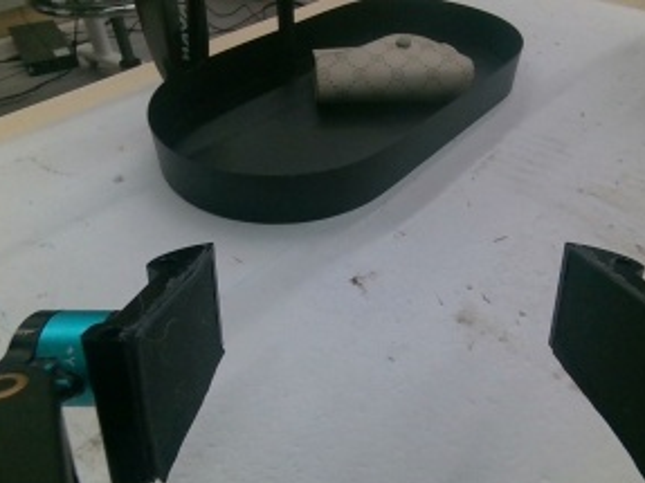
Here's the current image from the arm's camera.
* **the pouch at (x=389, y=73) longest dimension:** 10.5 centimeters
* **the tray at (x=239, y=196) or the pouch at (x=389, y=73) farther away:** The pouch
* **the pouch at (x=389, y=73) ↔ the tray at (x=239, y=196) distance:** 15.0 centimeters
